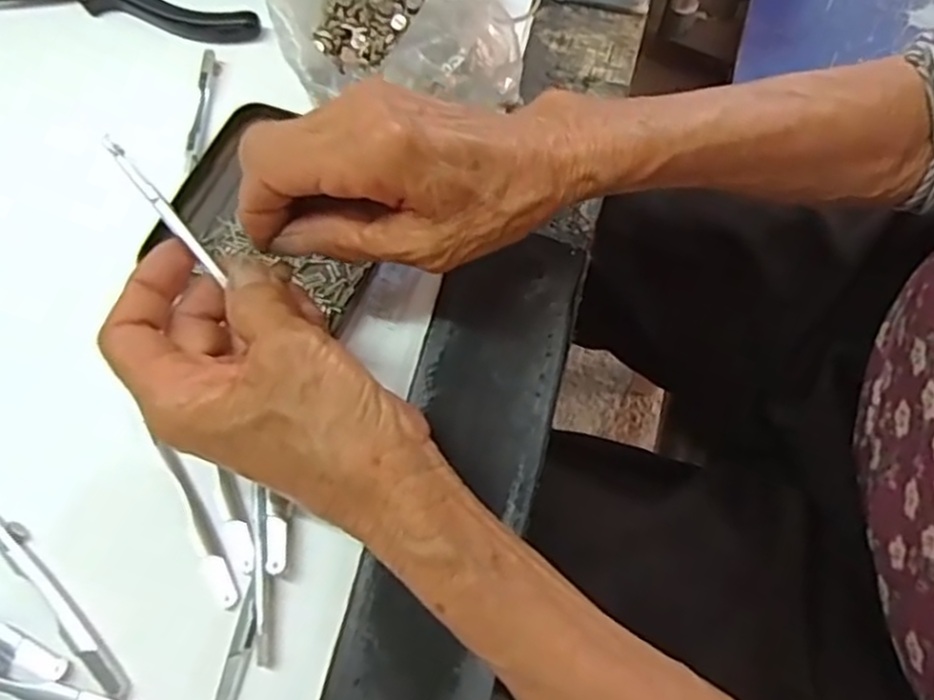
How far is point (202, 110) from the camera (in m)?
0.357
